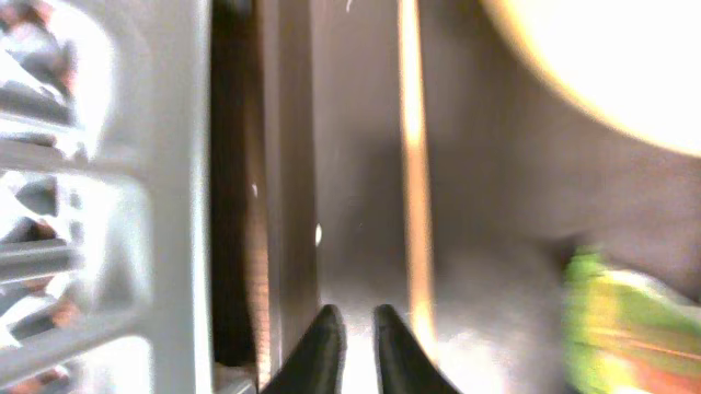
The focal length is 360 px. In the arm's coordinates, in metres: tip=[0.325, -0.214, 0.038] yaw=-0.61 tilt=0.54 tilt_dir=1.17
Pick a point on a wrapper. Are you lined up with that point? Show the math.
Wrapper: pixel (624, 319)
Where the gripper would land: (363, 293)
Gap right in the image ≈ 0.086 m
Gap up in the image ≈ -0.004 m
Image right, in the arm's axes = (cos(yaw), sin(yaw)) = (cos(-0.61), sin(-0.61)) = (0.820, -0.573)
Image up, in the arm's axes = (-sin(yaw), cos(yaw)) = (0.573, 0.820)
Move = gap right × image right + gap up × image up = 0.086 × (0.820, -0.573) + (-0.004) × (0.573, 0.820) = (0.068, -0.053) m
New position = tip + move = (0.325, -0.214) + (0.068, -0.053) = (0.393, -0.267) m
Distance to move = √(0.068² + (-0.053)²) = 0.086 m
Lined up (within 0.02 m)? 0.086 ≥ 0.02, so no
